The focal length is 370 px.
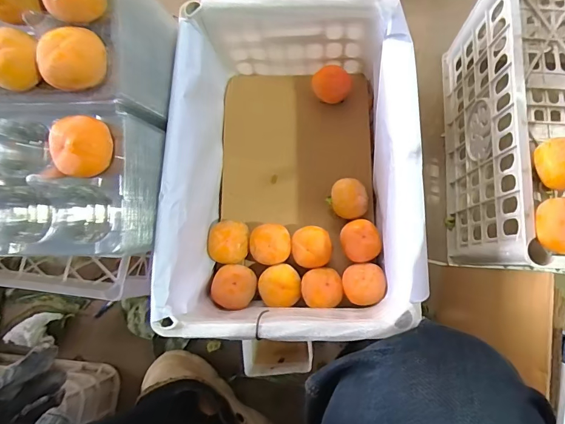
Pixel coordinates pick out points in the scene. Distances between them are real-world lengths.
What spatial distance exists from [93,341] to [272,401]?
0.33 m

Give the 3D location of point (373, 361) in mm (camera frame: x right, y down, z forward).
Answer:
(67, 107, 268)

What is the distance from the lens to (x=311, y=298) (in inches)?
19.81

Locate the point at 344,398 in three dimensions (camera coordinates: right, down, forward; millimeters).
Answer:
(47, 138, 280)

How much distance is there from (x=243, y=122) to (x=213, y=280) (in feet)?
0.93

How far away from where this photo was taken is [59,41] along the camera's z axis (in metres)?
0.33

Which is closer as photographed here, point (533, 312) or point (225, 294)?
point (533, 312)

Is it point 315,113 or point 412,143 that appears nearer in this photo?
point 412,143

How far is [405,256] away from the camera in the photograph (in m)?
0.41

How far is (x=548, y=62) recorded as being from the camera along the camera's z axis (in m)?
0.45

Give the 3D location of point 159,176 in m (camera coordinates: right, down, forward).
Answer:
(-0.140, -0.042, 0.439)

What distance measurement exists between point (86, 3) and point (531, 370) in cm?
56.8

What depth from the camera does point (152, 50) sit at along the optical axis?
0.42m

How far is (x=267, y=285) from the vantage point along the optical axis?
0.52m

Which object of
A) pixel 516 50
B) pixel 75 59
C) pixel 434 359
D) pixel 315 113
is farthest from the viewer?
pixel 315 113

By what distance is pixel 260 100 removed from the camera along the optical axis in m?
0.68

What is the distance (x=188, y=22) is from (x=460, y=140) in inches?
18.64

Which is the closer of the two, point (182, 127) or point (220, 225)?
point (182, 127)

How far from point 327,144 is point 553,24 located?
1.167 feet

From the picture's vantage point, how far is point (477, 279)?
0.50 meters

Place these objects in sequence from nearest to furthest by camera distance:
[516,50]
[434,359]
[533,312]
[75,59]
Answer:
[434,359], [75,59], [533,312], [516,50]

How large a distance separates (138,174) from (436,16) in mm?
693

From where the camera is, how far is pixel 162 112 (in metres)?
0.44
